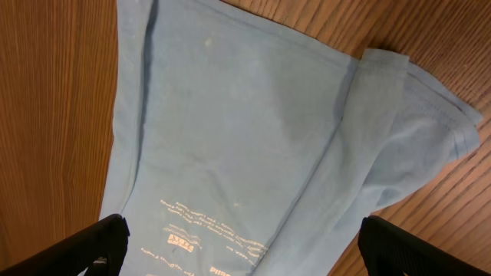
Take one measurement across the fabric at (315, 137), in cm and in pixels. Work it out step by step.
True size ≈ 37.1 cm
Edges: (114, 137), (478, 137)
Size in pixels = 478 - 114 = 364 px
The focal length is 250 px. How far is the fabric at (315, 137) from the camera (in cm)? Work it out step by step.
Distance = focal length * true size / size in pixels = 250 * 37.1 / 364 = 25.5 cm
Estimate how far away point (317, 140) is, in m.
0.240
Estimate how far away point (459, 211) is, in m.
0.229
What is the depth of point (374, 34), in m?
0.193
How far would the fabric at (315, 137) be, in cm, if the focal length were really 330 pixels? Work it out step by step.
Distance = focal length * true size / size in pixels = 330 * 37.1 / 364 = 33.6 cm
